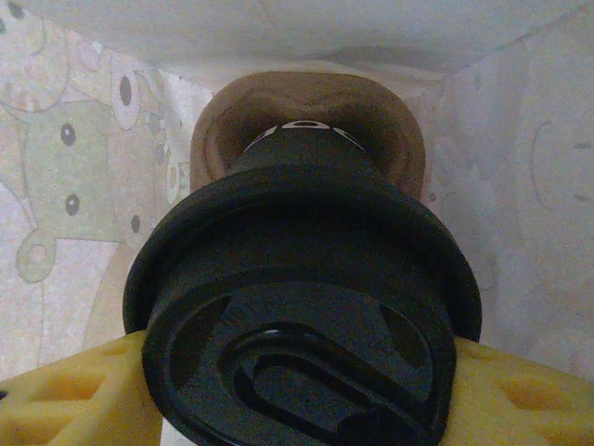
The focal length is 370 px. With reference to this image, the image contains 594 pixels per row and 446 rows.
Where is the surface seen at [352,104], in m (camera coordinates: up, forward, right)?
(0.047, 0.145, 0.023)

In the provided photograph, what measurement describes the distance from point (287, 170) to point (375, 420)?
0.190 ft

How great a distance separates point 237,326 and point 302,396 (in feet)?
0.073

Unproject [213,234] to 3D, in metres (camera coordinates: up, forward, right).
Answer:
(-0.002, 0.079, -0.018)

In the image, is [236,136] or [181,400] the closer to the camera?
[181,400]

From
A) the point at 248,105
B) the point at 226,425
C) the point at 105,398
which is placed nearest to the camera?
the point at 105,398

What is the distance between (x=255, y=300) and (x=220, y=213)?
0.020m

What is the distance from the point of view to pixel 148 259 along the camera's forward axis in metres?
0.083

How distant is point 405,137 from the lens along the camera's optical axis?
0.152 meters

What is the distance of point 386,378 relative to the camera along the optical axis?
0.077 metres

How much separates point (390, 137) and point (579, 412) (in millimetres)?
113

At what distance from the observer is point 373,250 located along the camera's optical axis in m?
0.073

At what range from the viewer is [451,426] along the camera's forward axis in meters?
0.081

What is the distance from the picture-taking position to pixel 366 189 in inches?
2.96

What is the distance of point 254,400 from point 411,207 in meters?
0.055

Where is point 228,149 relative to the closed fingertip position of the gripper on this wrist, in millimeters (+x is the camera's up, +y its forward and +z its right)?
(65, 59, -29)

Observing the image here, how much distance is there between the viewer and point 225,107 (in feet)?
0.481

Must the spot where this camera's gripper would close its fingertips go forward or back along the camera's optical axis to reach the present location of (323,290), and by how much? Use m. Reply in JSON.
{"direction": "back", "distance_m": 0.025}

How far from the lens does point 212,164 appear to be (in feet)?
0.506

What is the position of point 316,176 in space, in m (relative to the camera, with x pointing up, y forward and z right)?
(0.010, 0.075, 0.004)

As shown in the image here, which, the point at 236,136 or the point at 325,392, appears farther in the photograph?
the point at 236,136

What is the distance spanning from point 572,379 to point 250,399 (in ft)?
0.212

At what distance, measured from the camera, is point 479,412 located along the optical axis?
68 mm

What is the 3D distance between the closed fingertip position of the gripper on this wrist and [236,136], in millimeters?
94

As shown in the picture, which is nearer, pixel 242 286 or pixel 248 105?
pixel 242 286

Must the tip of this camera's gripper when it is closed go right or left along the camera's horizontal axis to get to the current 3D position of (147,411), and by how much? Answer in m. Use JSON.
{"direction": "left", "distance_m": 0.035}

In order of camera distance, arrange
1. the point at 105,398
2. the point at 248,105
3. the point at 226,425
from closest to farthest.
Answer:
1. the point at 105,398
2. the point at 226,425
3. the point at 248,105
